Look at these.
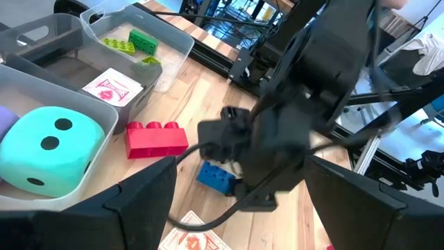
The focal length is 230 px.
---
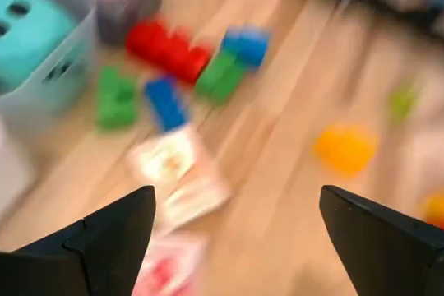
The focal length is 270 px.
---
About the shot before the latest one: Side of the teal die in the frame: left.
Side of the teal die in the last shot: left.
